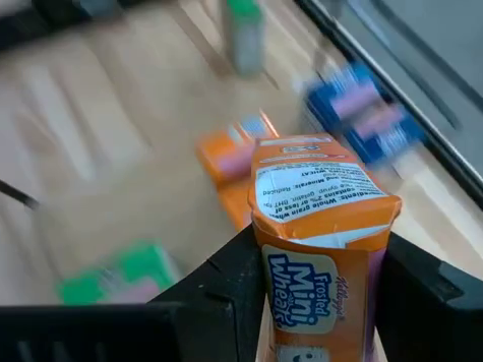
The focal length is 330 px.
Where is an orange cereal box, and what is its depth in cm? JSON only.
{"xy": [324, 212], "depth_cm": 8.0}
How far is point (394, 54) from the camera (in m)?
1.780
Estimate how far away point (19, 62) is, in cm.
49.3
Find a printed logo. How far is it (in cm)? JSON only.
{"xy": [302, 274], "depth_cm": 7.9}
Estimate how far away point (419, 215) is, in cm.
46.6
